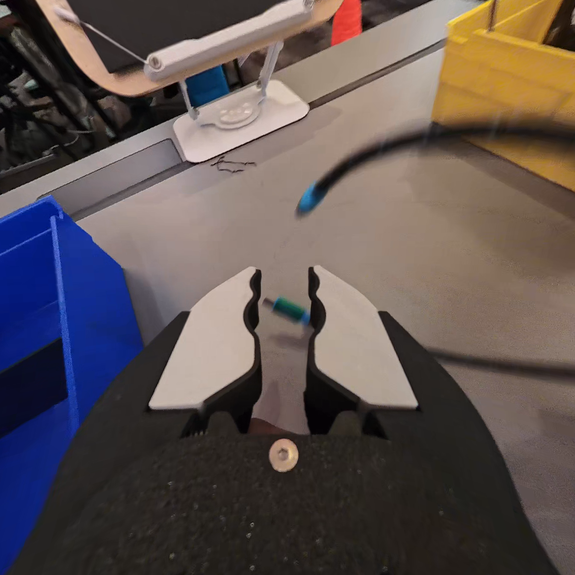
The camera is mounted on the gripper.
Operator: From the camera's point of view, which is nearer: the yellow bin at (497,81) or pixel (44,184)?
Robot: the yellow bin at (497,81)
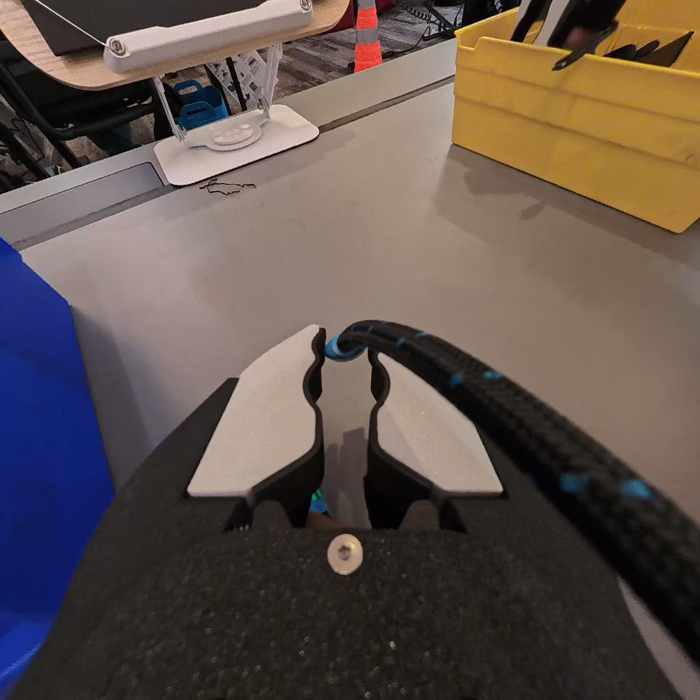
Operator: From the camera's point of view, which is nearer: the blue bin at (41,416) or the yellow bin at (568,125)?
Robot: the blue bin
